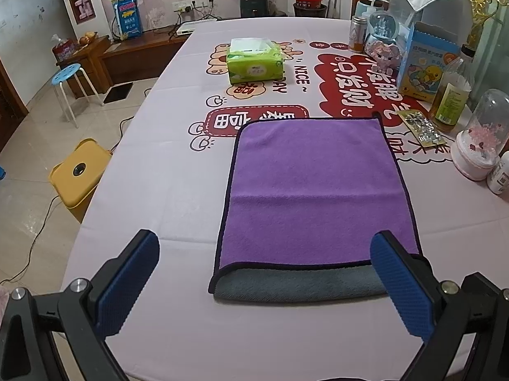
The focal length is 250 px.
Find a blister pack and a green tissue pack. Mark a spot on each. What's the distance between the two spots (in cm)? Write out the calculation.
Blister pack: at (421, 129), depth ~ 45.9 cm
Green tissue pack: at (255, 61), depth ~ 56.1 cm
Offset in the image plane ~ 39.1 cm
Depth offset = 56.1 - 45.9 = 10.2 cm
Straight-line distance = sqrt(offset in the image plane**2 + depth offset**2) = sqrt(39.1**2 + 10.2**2) = 40.4 cm
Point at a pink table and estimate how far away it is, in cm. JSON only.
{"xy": [165, 179], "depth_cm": 42.3}
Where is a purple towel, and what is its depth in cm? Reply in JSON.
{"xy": [316, 187], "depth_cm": 39.0}
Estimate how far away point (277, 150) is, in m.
0.443
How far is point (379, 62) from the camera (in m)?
0.607
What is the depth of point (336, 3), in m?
1.764
